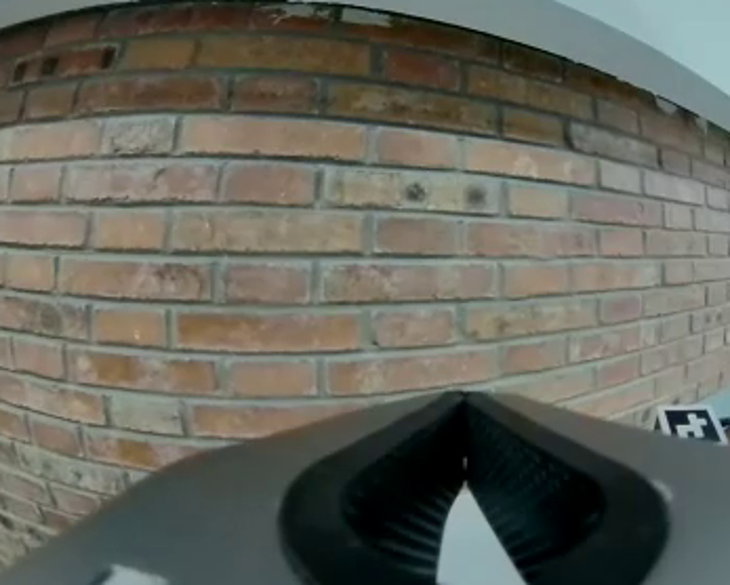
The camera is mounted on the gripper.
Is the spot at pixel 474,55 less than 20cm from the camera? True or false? False
